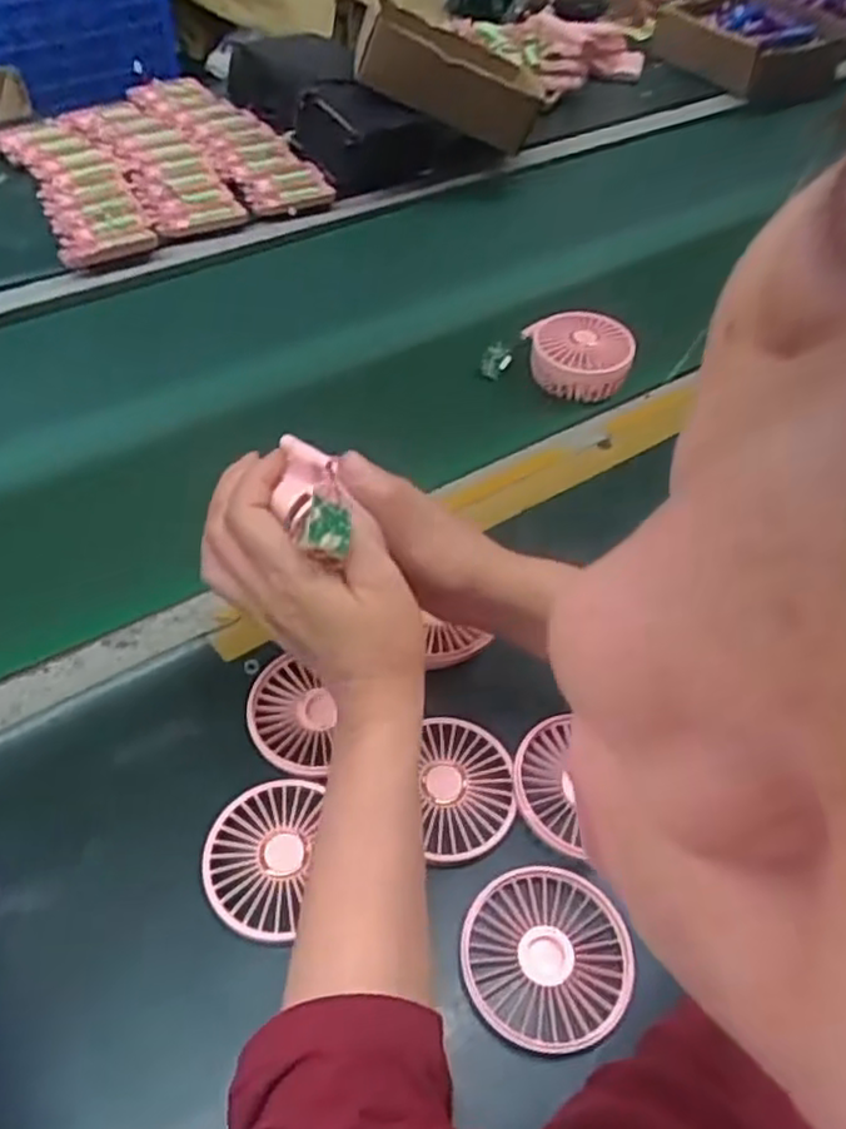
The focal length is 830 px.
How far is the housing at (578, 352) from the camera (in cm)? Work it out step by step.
Edge pixels: (522, 338), (635, 338)
Actual span ≈ 10.0 cm
Span in pixels = 635 − 522 = 113 px
Distance from the camera = focal length × actual span ÷ span in pixels = 830 × 10.0 ÷ 113 = 73.5 cm
